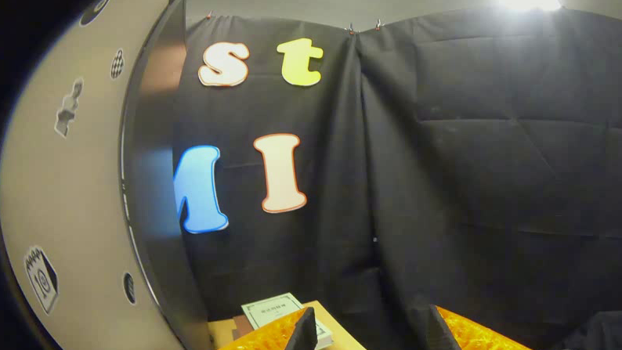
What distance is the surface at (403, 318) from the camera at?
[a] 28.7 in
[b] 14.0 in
[a] 28.7 in
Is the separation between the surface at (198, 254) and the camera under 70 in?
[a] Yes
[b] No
[a] Yes
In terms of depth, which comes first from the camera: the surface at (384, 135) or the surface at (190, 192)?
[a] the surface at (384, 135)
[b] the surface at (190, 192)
[b] the surface at (190, 192)
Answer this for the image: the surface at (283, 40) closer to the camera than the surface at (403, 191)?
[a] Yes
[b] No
[b] No
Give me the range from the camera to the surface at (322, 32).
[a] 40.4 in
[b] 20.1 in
[a] 40.4 in
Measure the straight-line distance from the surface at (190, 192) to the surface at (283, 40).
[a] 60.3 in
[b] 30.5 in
[b] 30.5 in
